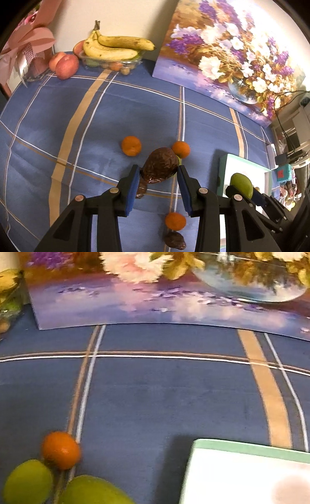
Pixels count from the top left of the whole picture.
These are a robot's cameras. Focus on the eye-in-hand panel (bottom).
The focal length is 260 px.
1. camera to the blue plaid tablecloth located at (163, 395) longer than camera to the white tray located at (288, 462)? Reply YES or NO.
YES
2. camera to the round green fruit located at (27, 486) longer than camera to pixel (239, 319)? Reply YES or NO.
NO
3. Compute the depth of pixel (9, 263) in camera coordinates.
Looks like 37.0 centimetres.
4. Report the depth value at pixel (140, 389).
Maybe 27.4 centimetres.
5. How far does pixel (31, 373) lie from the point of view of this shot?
The camera is 29.6 centimetres from pixel (31, 373).
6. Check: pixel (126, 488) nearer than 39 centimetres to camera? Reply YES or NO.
YES
